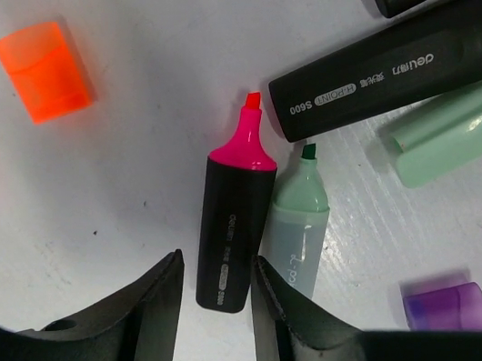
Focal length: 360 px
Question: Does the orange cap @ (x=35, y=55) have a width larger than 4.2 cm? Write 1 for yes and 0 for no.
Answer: 0

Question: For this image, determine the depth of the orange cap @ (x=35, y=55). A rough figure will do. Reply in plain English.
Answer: Somewhere near 13 cm.

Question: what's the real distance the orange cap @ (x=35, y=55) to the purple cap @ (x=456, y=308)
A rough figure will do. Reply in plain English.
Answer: Straight line: 20 cm.

